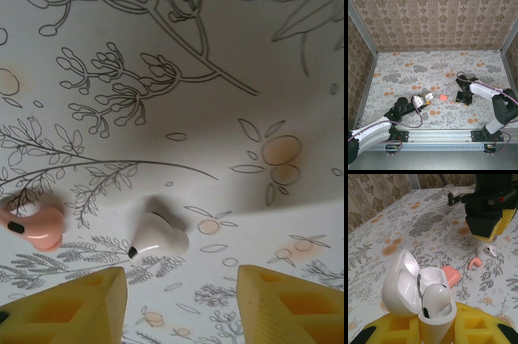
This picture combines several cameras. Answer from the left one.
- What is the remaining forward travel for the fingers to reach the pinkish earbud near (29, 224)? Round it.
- 2 cm.
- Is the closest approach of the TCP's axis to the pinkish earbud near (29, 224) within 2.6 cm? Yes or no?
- No.
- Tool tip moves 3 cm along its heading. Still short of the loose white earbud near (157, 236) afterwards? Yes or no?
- No.
